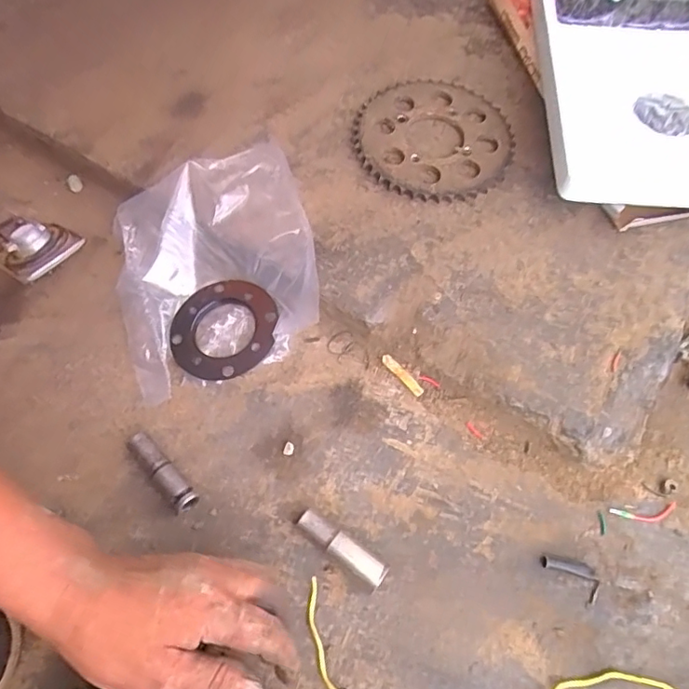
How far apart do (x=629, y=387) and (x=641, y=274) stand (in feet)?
0.412

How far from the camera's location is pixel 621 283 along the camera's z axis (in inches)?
20.29

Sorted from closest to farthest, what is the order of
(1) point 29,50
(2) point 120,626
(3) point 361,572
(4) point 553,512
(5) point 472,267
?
(2) point 120,626 → (3) point 361,572 → (4) point 553,512 → (5) point 472,267 → (1) point 29,50

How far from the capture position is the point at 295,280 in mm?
498

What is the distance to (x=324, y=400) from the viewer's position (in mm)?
483

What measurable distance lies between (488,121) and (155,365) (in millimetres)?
434

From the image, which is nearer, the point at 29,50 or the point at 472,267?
the point at 472,267

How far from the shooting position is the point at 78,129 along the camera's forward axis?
58.5 cm

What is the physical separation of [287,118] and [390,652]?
0.513 m

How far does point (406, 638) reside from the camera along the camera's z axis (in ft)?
1.331

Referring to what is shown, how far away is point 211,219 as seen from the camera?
523 mm

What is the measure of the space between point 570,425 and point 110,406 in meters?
0.400

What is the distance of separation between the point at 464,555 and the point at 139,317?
14.05 inches

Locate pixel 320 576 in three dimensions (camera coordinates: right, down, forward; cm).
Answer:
(-1.9, 18.1, 42.3)

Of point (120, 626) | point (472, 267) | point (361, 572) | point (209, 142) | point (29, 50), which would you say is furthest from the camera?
point (29, 50)

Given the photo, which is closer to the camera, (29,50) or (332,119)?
(332,119)

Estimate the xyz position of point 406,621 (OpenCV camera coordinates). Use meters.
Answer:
(0.047, 0.210, 0.411)

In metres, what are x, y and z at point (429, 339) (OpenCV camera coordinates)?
(0.077, -0.005, 0.490)

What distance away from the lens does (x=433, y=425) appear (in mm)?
474

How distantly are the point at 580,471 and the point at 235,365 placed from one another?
0.313 metres

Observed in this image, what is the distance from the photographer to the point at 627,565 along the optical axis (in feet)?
1.404

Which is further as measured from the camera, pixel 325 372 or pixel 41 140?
pixel 41 140

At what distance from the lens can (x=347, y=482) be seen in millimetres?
454
